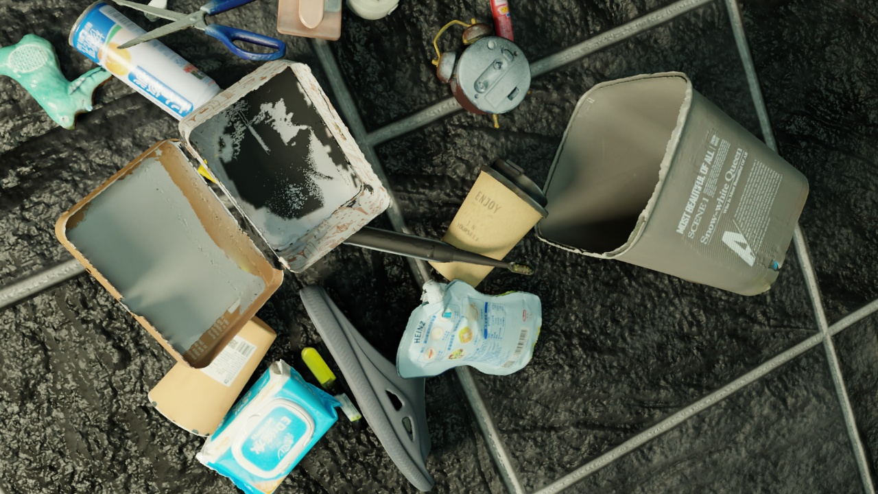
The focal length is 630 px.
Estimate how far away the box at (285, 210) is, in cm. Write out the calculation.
Opposite edges: (113, 298), (336, 113)
True span parallel to the image plane ≈ 27.4 cm
Span in pixels = sqrt((336 - 113)^2 + (298 - 113)^2) = 290 px
Distance = focal length * true span / span in pixels = 630 * 27.4 / 290 = 59.5 cm
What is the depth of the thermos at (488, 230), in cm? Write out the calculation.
Opposite edges: (528, 177), (436, 271)
True span parallel to the image plane ≈ 14.8 cm
Span in pixels = sqrt((528 - 436)^2 + (271 - 177)^2) = 132 px
Distance = focal length * true span / span in pixels = 630 * 14.8 / 132 = 70.6 cm
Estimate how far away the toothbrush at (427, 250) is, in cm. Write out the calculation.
Opposite edges: (352, 234), (534, 271)
True span parallel to the image plane ≈ 19.7 cm
Span in pixels = sqrt((534 - 352)^2 + (271 - 234)^2) = 186 px
Distance = focal length * true span / span in pixels = 630 * 19.7 / 186 = 66.7 cm
